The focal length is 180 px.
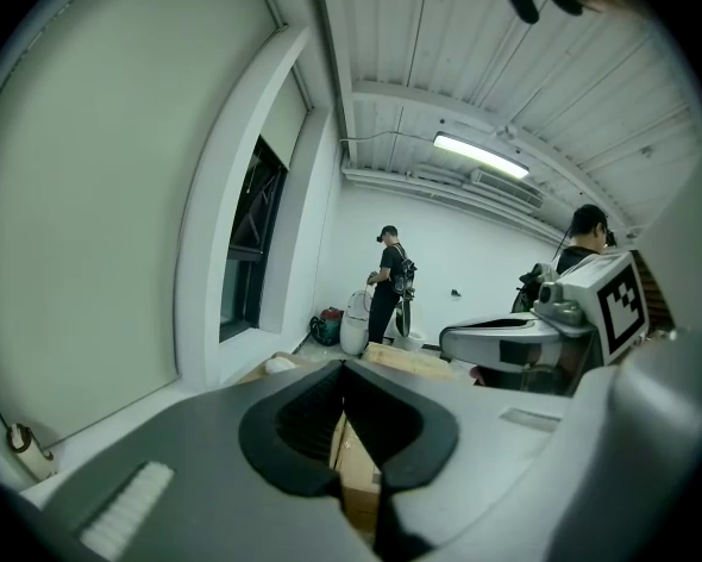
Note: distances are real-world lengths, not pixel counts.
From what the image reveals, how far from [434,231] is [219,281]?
2.929m

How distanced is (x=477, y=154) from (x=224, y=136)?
2.142m

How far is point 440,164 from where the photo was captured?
2155 millimetres

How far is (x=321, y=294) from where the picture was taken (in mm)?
2801

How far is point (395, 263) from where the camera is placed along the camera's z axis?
1.910 m

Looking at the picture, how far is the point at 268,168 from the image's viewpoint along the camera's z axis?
1.264 m

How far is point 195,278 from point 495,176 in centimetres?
317.8

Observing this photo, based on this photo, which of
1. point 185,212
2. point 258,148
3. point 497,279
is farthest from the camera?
point 497,279

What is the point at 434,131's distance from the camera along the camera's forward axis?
159.2 centimetres

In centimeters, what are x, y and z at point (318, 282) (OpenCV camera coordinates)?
(-44.9, 2.5, 243.4)

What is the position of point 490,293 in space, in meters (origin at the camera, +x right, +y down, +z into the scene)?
(2.469, 0.235, 2.736)

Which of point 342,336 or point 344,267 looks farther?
point 344,267

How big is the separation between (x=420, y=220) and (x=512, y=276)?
2.064 meters

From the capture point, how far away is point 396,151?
7.034 feet

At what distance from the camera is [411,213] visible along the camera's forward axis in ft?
8.913

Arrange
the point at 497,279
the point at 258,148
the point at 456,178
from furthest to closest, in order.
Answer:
the point at 497,279 → the point at 456,178 → the point at 258,148

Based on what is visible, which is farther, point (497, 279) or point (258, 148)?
point (497, 279)

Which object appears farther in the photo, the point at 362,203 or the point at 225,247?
the point at 362,203

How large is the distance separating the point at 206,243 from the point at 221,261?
0.320 feet

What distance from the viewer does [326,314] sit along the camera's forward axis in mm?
2622

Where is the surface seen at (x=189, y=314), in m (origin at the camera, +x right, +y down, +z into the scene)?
(-0.666, 0.147, 0.588)

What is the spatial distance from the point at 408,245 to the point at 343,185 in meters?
1.449

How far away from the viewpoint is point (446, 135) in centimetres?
132.3
